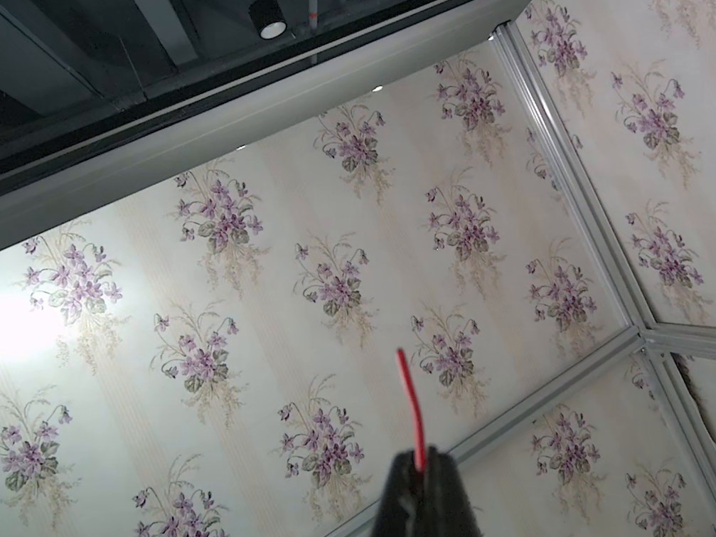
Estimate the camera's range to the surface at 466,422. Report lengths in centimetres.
The range from the camera to the surface at 466,422 is 78.8 cm.
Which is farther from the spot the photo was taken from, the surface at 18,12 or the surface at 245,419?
Measured from the camera, the farther of the surface at 18,12 and the surface at 245,419 is the surface at 18,12.
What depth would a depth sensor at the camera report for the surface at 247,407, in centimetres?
From the look of it, the surface at 247,407 is 75.5 cm from the camera.
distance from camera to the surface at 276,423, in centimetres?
The camera sees the surface at 276,423 at a depth of 76.1 cm.
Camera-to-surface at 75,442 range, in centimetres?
The surface at 75,442 lies at roughly 72.9 cm from the camera.
